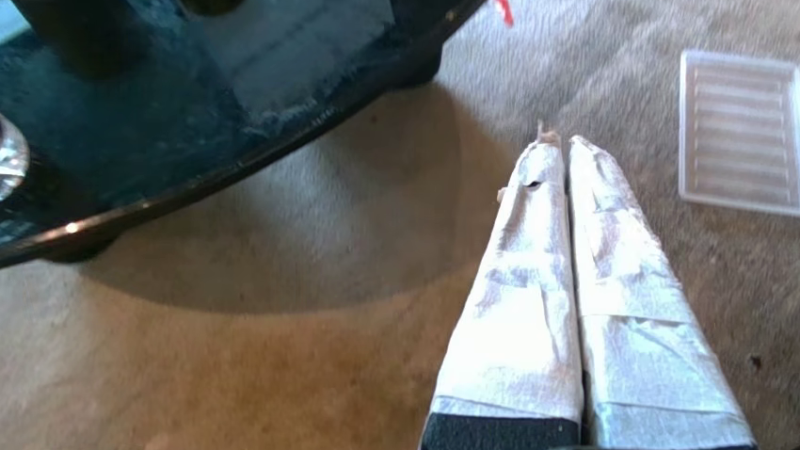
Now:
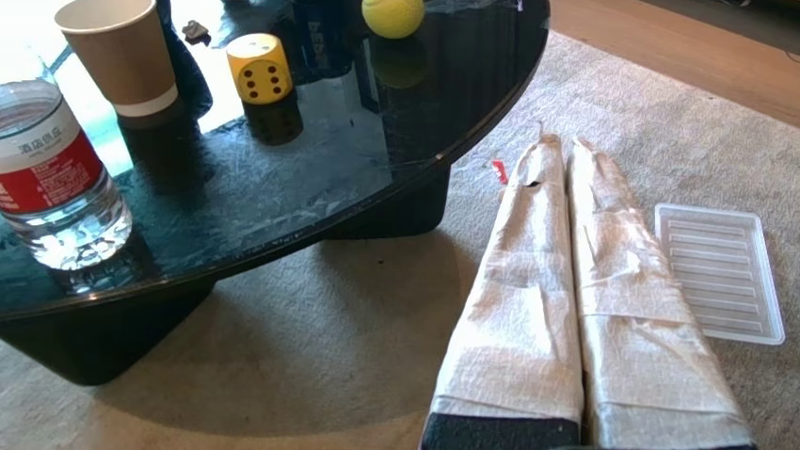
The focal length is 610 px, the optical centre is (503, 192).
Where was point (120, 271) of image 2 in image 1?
[22, 213]
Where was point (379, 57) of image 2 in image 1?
out of view
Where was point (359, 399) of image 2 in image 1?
[356, 275]
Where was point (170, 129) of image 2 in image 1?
[70, 5]
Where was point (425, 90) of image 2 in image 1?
out of view
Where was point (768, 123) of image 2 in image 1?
out of view
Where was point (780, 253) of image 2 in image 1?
out of view
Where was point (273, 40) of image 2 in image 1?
out of view
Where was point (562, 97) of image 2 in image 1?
out of view
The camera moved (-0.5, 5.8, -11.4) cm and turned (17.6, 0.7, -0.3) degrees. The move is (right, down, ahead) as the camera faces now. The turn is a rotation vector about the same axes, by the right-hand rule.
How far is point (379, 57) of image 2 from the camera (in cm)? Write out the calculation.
Match in image 1: out of view, so can't triangulate
Depth ≈ 65.9 cm
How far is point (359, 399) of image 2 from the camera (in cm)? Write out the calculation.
Match in image 1: (356, 275)
Lens distortion: small
Corrected for the turn = (356, 275) rotated by (-17.6, -0.7, 0.3) degrees = (332, 481)
Parallax in y = 481 - 399 = 82 px
Pixels from centre = 481 - 192 = 289 px
Depth = (focal length * move down - pixels from centre * move ahead) / parallax = (610 * 5.8 - 289 * (-11.4)) / 82 = (3538 - (-3294.6)) / 82 = 6832.6 / 82 = 83.3 cm
